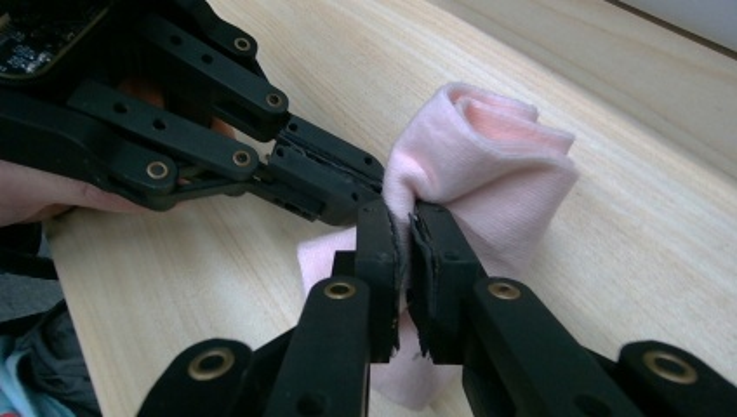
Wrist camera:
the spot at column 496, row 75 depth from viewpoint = 16 centimetres.
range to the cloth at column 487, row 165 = 8 centimetres.
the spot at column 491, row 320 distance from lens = 6 centimetres.
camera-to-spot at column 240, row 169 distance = 11 centimetres.
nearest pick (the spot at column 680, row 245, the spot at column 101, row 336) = The spot at column 680, row 245.
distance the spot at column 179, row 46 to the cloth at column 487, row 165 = 10 centimetres.
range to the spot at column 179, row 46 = 11 centimetres.
